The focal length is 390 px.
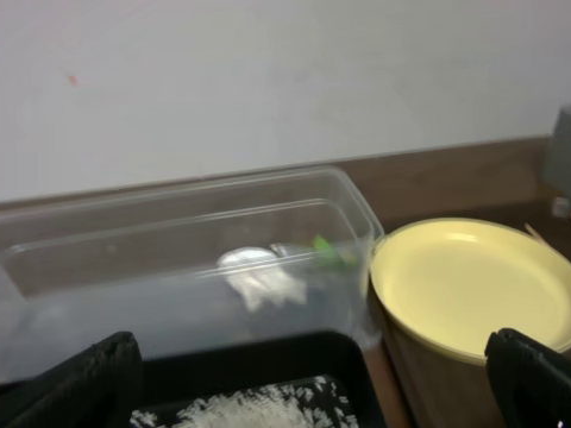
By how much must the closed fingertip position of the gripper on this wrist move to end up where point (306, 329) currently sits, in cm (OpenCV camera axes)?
(1.1, 5.7, 20.7)

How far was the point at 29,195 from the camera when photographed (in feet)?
1.973

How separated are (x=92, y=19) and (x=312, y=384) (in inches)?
19.88

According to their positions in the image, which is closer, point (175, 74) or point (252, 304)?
point (252, 304)

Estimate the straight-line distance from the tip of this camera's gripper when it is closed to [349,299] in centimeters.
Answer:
20.7

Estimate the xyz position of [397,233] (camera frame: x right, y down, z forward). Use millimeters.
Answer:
(119, 21, 403)

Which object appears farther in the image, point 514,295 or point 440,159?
point 440,159

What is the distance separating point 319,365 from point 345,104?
417mm

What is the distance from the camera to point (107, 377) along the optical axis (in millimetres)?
86

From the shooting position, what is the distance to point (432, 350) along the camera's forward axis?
29.6cm

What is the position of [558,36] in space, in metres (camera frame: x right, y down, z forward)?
(0.426, -0.278, 0.570)

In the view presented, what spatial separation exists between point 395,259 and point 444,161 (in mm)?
282

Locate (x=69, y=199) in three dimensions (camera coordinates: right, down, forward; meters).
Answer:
(-0.318, -0.022, 0.590)

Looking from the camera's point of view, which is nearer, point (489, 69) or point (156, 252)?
point (156, 252)

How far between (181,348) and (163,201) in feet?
0.446

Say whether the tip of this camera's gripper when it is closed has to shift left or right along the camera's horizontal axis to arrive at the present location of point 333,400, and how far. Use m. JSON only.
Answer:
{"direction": "right", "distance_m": 0.029}

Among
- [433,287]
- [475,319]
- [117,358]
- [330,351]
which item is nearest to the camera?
[117,358]

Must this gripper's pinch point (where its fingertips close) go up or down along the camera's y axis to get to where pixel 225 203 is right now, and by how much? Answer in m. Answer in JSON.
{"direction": "up", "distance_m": 0.043}

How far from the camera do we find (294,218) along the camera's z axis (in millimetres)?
386

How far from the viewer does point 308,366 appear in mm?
282

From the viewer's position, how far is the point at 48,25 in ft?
1.643

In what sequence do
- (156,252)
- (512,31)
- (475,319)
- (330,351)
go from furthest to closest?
1. (512,31)
2. (156,252)
3. (475,319)
4. (330,351)

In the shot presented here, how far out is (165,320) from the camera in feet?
0.890

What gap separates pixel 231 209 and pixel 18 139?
0.385m

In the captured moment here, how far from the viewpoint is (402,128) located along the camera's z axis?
0.612 meters

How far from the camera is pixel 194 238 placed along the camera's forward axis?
15.08 inches

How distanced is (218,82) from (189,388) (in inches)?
16.28
